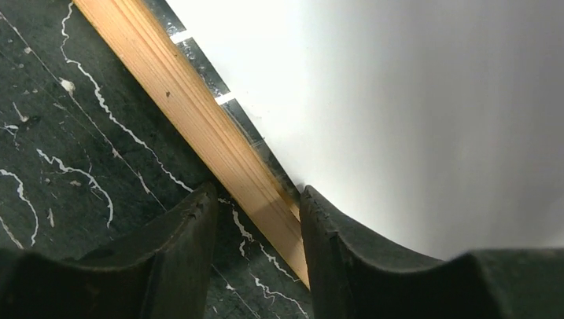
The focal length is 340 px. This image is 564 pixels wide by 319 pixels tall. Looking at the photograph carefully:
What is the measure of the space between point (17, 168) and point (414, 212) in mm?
183

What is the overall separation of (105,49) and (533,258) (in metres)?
0.137

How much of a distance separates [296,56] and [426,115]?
0.252 feet

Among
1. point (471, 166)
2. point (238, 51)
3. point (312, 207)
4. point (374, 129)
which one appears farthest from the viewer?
point (471, 166)

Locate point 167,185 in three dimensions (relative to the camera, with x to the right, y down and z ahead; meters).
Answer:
(-0.049, 0.011, 0.142)

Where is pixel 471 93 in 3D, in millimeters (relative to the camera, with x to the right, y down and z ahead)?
(100, -35, 185)

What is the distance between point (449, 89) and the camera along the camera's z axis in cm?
17.9

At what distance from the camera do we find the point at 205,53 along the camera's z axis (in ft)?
0.437

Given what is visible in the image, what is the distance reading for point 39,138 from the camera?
0.121 meters

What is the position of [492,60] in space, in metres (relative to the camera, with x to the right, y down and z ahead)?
(0.113, -0.053, 0.186)

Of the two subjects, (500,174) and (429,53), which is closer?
(429,53)

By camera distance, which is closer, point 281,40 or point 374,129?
point 281,40

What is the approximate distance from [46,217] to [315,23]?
13.5cm

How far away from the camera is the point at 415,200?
185 mm

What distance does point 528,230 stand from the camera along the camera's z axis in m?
0.218

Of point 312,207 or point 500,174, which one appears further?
point 500,174

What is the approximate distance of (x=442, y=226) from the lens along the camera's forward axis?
194 millimetres

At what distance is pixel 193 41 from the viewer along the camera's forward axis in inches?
5.12

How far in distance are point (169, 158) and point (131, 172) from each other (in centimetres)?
1.6

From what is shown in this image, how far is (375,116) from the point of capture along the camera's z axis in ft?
0.546

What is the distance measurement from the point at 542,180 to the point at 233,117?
0.648 feet

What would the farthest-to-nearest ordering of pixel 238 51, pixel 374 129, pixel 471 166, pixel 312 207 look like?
pixel 471 166, pixel 374 129, pixel 238 51, pixel 312 207

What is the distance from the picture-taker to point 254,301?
16.8cm
